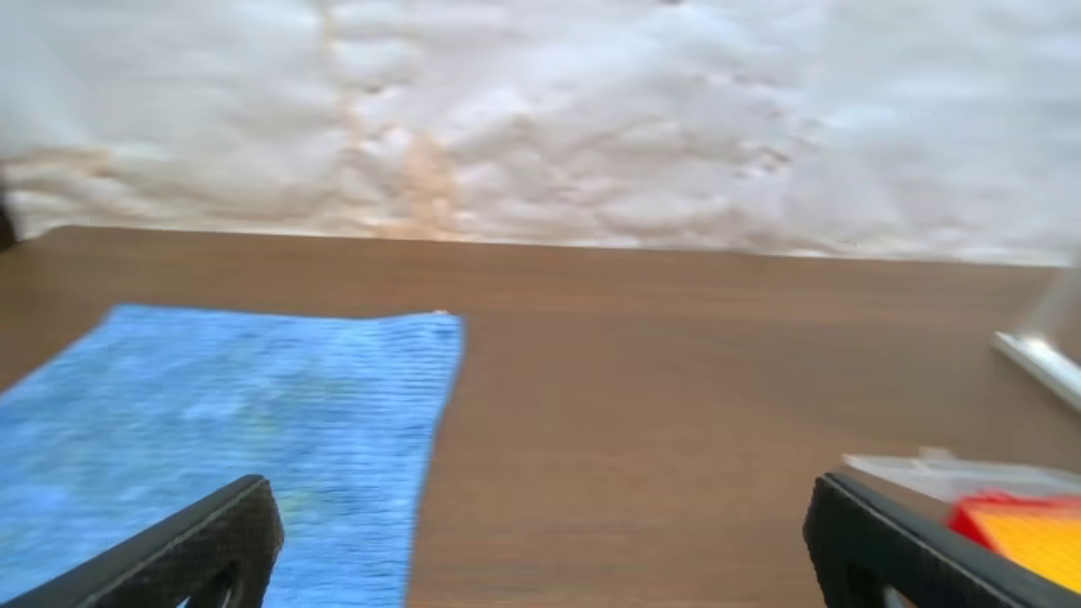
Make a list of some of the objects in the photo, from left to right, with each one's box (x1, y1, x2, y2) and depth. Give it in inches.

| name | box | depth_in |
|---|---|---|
| blue towel | [0, 306, 463, 608] | 14.1 |
| clear plastic bag | [843, 449, 1081, 503] | 13.2 |
| red and yellow package | [949, 493, 1081, 593] | 9.5 |

